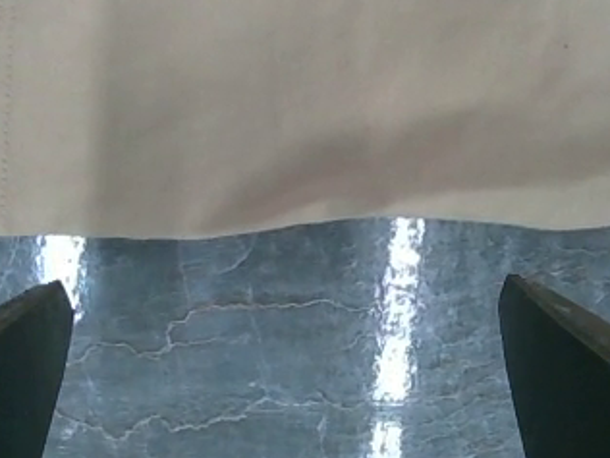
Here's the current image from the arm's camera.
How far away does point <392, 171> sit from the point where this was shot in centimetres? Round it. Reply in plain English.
22 cm.
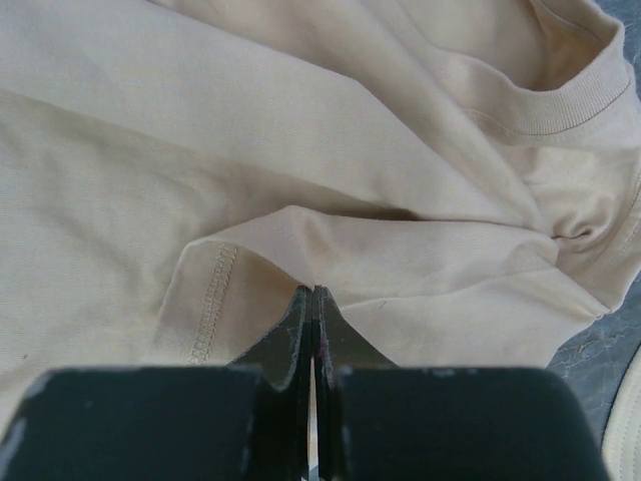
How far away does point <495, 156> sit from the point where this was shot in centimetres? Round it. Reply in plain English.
17 cm.
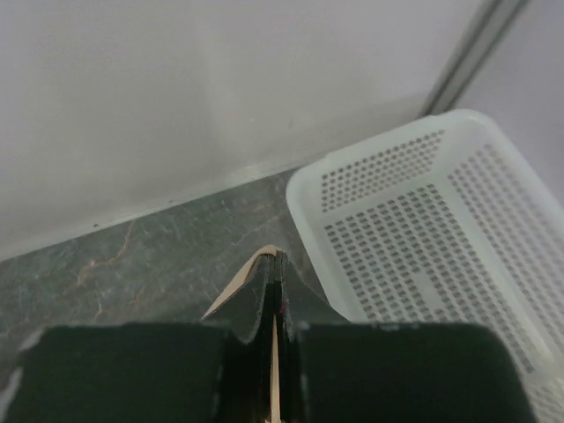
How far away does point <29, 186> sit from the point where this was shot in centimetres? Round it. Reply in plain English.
37 cm.
